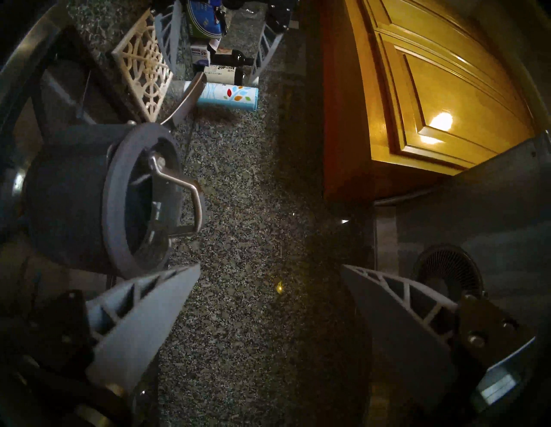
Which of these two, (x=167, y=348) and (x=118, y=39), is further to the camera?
(x=167, y=348)

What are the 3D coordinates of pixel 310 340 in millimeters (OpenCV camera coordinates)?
(112, 371, 573)

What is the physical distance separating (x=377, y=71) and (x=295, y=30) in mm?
643

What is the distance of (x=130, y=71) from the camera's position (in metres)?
0.281

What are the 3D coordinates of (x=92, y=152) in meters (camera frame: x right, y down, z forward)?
(-0.126, -0.042, 0.129)

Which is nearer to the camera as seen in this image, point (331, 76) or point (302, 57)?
point (331, 76)

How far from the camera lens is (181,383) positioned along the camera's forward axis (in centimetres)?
50.5

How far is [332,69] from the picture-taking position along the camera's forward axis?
68.6 cm

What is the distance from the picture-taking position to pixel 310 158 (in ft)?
2.324

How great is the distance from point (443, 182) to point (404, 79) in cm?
27.4

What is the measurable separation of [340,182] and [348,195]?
87 millimetres

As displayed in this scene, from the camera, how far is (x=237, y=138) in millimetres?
694

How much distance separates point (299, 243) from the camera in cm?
63.6

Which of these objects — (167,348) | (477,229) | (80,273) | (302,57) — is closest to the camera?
(80,273)

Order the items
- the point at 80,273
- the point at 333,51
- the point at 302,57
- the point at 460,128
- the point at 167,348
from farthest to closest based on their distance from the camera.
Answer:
the point at 302,57, the point at 333,51, the point at 167,348, the point at 460,128, the point at 80,273

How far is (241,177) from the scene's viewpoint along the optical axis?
2.178 ft

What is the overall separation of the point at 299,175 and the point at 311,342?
0.514m

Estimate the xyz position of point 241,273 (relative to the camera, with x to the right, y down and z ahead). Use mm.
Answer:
(-86, 178, 596)

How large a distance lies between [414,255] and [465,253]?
0.519ft

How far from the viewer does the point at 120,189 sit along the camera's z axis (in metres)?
0.133

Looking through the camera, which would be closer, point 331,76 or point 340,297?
point 340,297

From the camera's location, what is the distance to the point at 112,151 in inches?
5.18

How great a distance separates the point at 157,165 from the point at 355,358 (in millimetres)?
714
